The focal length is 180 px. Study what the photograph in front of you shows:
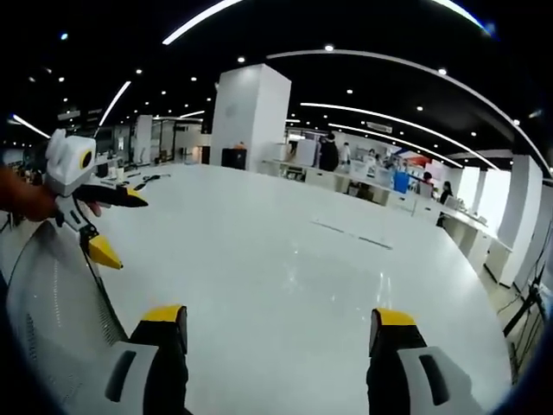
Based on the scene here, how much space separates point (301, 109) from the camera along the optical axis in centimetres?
488.1

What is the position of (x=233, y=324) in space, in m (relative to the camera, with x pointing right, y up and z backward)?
(-0.062, -0.143, -0.227)

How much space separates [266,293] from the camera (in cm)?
29.8

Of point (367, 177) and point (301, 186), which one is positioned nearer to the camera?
point (301, 186)

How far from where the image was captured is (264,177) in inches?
52.51

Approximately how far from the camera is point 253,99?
2271mm

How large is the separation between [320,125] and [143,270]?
6.013 m

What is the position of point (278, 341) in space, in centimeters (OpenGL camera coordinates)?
(0.2, -15.9, -21.1)

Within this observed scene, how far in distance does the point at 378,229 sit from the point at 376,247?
0.635 feet

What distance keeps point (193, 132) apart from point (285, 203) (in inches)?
258.79

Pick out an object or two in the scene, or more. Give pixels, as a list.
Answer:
- chair (52, 303)

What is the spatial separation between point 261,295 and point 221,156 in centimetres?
293.7

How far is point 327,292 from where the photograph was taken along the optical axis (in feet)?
1.034

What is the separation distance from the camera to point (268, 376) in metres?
0.161

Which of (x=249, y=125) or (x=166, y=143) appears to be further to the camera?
(x=166, y=143)

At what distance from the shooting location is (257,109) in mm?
2310

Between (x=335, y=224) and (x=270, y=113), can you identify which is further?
(x=270, y=113)

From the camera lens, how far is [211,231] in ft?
1.553
